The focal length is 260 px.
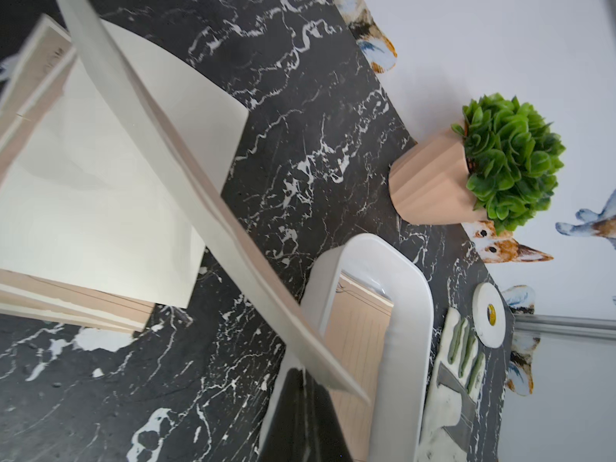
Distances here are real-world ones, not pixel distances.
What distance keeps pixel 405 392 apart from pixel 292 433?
29.8cm

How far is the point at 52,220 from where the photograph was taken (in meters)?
0.18

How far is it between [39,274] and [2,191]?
56 mm

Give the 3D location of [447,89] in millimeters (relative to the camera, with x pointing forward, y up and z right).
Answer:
(428, 216, 229)

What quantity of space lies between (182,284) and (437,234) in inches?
17.30

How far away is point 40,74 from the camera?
184 millimetres

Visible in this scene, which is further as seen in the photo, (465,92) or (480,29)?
(465,92)

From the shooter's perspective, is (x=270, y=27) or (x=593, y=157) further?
(x=593, y=157)

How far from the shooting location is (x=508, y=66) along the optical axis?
371 millimetres

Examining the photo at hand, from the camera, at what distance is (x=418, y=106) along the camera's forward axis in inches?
18.37

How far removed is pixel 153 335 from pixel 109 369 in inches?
1.28

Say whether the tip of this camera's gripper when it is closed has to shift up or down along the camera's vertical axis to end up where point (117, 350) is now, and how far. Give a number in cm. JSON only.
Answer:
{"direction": "down", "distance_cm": 3.1}

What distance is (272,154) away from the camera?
298 millimetres

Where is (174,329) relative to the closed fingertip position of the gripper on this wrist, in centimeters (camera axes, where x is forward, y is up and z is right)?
(12.0, -2.5, -11.2)

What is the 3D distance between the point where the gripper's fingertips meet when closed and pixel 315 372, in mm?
4

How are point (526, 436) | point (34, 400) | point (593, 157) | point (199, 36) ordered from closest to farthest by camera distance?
point (34, 400) → point (199, 36) → point (593, 157) → point (526, 436)

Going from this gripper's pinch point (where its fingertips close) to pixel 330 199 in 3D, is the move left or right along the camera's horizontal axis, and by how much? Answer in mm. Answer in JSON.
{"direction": "right", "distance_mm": 29}

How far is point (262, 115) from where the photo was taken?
29.8 cm

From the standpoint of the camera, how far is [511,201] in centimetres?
28.8

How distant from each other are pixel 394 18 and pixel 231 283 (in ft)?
1.43

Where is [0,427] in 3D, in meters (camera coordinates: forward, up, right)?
(0.154, -0.112, -0.187)

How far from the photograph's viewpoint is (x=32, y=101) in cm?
18.0

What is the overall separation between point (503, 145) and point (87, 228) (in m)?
0.39

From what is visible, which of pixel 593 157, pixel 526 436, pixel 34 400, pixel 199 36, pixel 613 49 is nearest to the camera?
pixel 34 400

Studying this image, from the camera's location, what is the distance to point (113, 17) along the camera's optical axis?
0.737 feet

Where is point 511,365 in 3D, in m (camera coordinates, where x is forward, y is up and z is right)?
(0.620, -0.303, 0.491)

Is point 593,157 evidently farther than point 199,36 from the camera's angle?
Yes
